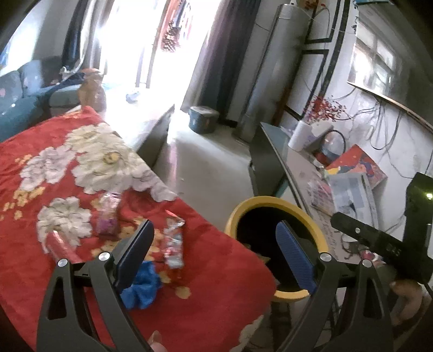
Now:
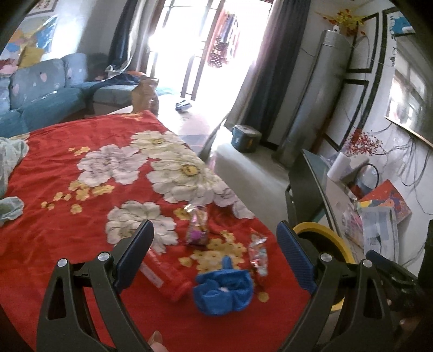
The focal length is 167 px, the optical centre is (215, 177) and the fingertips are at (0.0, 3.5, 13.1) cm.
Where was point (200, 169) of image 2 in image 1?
[122, 155]
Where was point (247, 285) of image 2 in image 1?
[151, 279]
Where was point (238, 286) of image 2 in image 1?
[141, 280]
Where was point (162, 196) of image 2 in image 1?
[82, 189]
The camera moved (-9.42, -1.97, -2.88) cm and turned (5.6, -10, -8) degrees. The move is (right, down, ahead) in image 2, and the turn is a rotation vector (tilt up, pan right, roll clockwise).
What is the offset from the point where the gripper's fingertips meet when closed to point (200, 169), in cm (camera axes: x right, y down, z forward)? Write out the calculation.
Match in image 1: (122, 155)
Lens distortion: too large to triangulate
Estimated depth: about 35.9 cm
Right of the camera = (x - centre x) * depth / focal length = (200 - 215) * 35.9 / 167 = -3.2 cm
Down from the camera = (y - centre y) * depth / focal length = (169 - 177) * 35.9 / 167 = -1.7 cm
Offset = (right, down, depth) - fingertips = (-3.2, -1.7, 35.9) - (0.0, 3.5, 13.1) = (-3.2, -5.2, 22.8) cm
Between the fingers? no
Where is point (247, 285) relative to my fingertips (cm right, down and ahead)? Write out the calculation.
Match in image 1: (151, 279)
Lens distortion: too large to triangulate
Estimated depth: about 16.4 cm
Right of the camera: about 3.8 cm
Down from the camera: about 12.7 cm
Offset = (right, down, depth) - fingertips = (3.8, 12.7, 16.4) - (0.0, 3.5, 13.1) = (3.8, 9.2, 3.3) cm
Between the fingers? no
